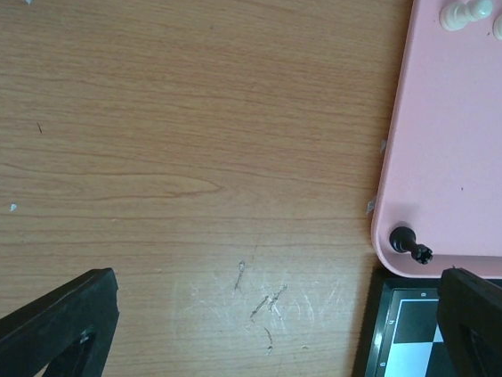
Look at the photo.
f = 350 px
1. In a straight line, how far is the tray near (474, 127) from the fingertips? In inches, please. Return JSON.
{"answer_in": 7.7}
